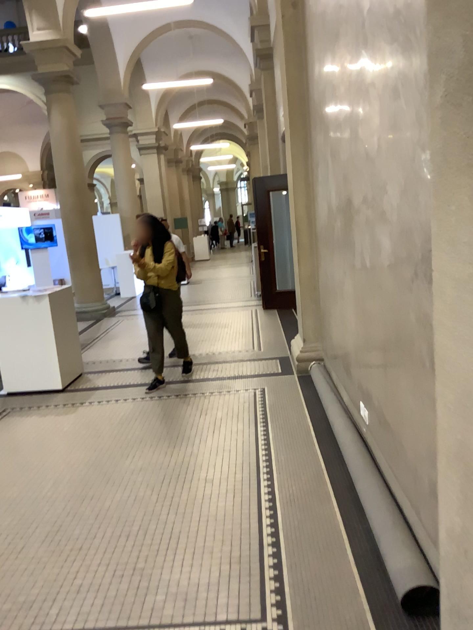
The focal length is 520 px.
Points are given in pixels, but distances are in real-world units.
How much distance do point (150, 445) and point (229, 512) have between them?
3.64 ft

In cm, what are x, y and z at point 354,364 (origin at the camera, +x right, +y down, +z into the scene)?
(77, 34, 343)

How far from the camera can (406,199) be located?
197cm

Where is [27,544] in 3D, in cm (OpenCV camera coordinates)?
(-108, 118, 267)

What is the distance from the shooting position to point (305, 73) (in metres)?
4.11

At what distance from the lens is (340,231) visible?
11.8 feet

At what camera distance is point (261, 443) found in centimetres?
361

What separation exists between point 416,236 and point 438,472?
0.87 meters

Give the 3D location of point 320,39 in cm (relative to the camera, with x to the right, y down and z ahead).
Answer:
(56, -185, 352)

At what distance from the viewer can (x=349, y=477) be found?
2.94m

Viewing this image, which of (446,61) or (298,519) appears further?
(298,519)

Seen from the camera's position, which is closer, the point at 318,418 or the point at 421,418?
the point at 421,418

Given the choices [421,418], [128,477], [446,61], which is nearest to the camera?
[446,61]

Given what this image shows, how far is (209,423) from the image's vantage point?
404 cm

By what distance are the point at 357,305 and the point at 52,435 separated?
102 inches

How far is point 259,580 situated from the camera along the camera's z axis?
88.6 inches

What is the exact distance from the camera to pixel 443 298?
3.83 feet

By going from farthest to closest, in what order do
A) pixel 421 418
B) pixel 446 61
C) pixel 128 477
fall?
pixel 128 477, pixel 421 418, pixel 446 61

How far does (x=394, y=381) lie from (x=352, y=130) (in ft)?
4.53

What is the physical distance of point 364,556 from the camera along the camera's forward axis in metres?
2.32

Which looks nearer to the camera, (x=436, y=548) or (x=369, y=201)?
(x=436, y=548)

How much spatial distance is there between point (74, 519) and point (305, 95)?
11.4 feet

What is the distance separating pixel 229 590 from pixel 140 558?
500 millimetres
